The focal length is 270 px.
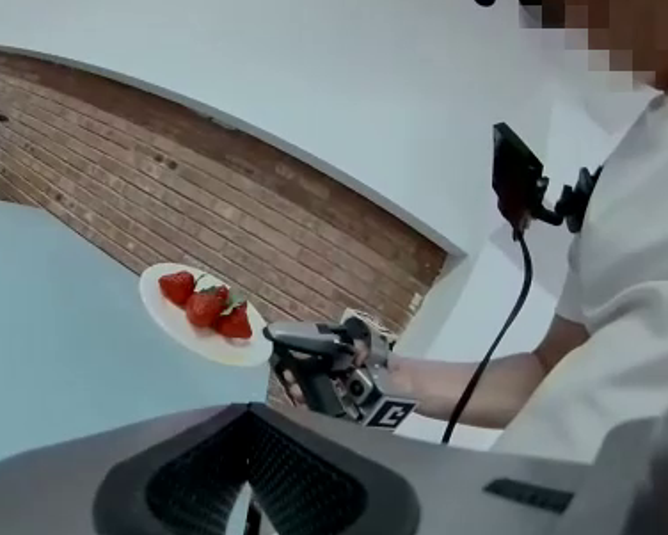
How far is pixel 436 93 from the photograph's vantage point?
0.862m

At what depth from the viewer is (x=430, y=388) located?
0.345 m

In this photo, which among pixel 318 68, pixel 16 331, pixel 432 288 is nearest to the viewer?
pixel 16 331

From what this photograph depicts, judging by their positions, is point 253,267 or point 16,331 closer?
point 16,331

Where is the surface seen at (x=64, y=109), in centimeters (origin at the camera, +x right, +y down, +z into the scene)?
(-114.2, -76.6, 71.5)

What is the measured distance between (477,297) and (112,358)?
0.961 meters

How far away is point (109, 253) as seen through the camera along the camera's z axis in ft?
2.548

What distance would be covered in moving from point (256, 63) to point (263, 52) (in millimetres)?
51

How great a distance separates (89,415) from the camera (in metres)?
0.237

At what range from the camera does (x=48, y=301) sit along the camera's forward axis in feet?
1.135

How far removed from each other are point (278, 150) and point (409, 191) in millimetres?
464

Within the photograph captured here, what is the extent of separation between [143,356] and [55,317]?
0.199 meters

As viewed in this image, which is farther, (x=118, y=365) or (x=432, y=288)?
(x=432, y=288)

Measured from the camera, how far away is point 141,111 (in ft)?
2.624

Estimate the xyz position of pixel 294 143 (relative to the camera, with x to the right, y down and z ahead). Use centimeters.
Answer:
(-10.8, -38.4, 78.8)

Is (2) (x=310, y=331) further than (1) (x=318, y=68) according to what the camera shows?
No

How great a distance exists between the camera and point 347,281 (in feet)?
3.131

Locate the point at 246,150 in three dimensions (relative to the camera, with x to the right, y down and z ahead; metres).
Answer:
(-0.295, -0.427, 0.886)

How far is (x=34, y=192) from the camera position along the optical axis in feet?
2.258

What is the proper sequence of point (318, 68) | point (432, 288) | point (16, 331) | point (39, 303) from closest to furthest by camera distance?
point (16, 331) < point (39, 303) < point (318, 68) < point (432, 288)

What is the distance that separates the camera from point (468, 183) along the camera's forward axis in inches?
34.80

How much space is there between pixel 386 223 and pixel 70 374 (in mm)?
980

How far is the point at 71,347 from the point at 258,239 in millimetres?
662
